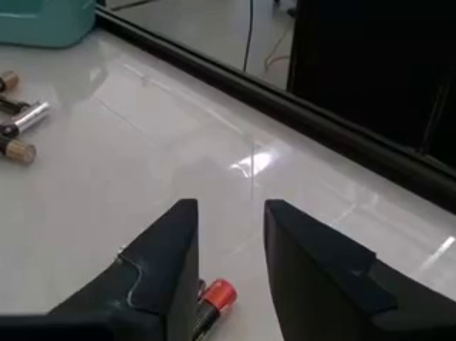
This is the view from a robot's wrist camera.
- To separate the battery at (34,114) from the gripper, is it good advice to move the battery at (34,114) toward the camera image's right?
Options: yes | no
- no
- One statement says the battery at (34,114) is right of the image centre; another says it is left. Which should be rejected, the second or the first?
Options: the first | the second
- the first
